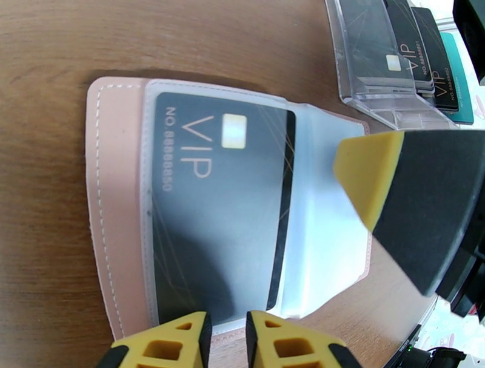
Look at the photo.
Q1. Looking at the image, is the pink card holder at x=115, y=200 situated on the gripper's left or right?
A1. Left

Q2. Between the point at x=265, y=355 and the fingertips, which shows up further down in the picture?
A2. The point at x=265, y=355

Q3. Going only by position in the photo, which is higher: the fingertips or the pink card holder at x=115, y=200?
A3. The pink card holder at x=115, y=200

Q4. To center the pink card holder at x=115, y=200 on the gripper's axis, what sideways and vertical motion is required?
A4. Left 3.8 cm, up 4.8 cm

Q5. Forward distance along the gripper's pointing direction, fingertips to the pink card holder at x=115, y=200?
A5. 0.6 cm

